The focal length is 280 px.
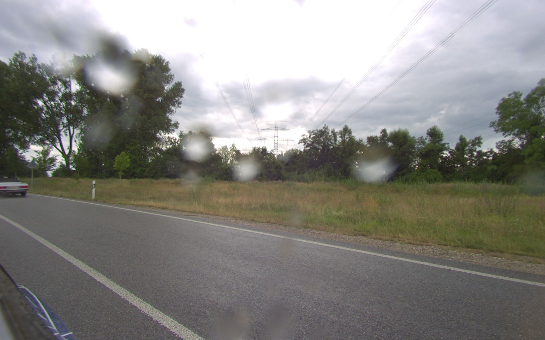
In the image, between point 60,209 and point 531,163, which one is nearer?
point 60,209

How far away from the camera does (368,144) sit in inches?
1818

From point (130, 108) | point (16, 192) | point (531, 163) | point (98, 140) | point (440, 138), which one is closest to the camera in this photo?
point (16, 192)

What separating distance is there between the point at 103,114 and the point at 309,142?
55.2 meters

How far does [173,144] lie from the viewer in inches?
2452

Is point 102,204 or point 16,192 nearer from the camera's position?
point 102,204

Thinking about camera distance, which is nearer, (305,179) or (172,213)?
(172,213)

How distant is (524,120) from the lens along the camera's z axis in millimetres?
31719

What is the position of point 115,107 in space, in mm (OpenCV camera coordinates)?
(-34249, -13481, 63589)

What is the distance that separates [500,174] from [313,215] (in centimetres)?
4259

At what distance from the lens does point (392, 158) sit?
4483 cm

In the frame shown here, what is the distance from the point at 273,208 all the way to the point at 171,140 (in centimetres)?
6588

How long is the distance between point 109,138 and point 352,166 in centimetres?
4949

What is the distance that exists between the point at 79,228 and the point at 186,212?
387cm

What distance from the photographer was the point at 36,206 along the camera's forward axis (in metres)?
13.5

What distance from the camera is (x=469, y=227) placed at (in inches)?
299

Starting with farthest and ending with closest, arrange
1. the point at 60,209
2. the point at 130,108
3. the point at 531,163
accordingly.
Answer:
the point at 130,108, the point at 531,163, the point at 60,209

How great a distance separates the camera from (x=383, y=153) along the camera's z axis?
44069mm

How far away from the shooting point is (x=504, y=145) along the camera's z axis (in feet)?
117

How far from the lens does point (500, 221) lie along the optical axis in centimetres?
868

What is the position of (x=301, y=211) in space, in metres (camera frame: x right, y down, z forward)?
(1.37, 1.68, 11.48)

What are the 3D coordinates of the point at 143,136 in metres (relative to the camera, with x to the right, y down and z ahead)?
(-27.55, -6.97, 62.56)

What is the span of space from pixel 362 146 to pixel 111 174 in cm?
5126
